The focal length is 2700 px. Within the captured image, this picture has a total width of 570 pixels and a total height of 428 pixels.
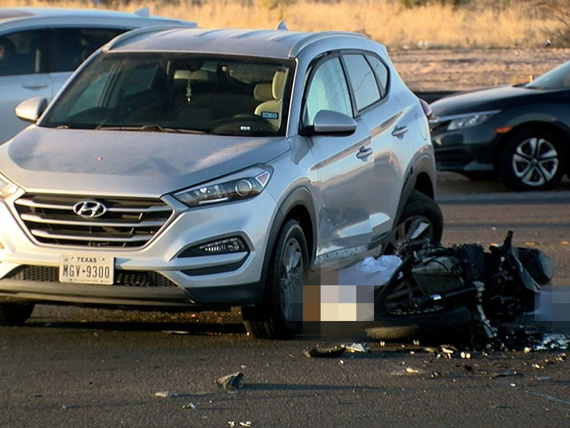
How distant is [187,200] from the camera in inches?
545

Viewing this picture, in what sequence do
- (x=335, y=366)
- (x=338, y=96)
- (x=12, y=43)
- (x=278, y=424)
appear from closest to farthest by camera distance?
(x=278, y=424) < (x=335, y=366) < (x=338, y=96) < (x=12, y=43)

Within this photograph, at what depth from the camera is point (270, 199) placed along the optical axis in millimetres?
14344

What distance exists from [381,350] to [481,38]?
6330 centimetres

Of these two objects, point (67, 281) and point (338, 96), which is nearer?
point (67, 281)

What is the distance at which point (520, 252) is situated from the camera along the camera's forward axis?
17476 mm

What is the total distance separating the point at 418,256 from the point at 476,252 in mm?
706

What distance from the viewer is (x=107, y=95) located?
16.7 m

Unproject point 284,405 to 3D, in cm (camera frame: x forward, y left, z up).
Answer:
(1214, 0, -86)

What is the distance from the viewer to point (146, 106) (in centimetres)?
1629

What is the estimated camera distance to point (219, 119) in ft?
52.3

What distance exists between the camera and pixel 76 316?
52.6ft

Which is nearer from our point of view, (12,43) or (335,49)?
(335,49)

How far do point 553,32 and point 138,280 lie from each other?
62753 mm

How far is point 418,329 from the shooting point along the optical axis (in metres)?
14.6

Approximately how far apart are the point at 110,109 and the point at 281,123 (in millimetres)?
1239

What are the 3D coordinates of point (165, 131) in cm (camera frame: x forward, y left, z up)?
(1568, 69, 48)

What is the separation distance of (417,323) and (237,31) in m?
3.85

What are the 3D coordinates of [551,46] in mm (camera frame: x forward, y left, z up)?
(72970, -7201, 4517)

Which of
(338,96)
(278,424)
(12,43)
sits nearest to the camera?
(278,424)

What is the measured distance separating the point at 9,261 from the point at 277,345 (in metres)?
1.58

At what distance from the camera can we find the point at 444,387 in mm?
12863

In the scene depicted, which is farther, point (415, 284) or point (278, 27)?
point (278, 27)
